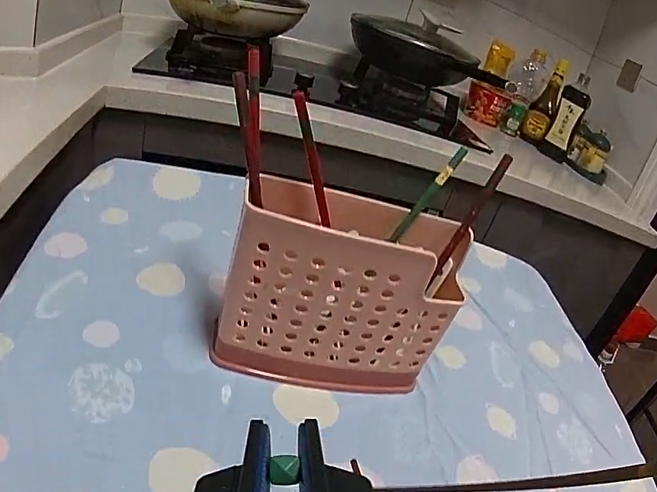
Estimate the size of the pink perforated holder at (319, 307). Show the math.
Physical size ~ 15.9 cm
Opposite edges: (323, 387), (366, 197)
Apparent size = sqrt((366 - 323)**2 + (387 - 197)**2) = 195 px
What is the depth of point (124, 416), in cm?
32.4
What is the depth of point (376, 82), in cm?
102.7
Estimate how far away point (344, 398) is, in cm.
39.3
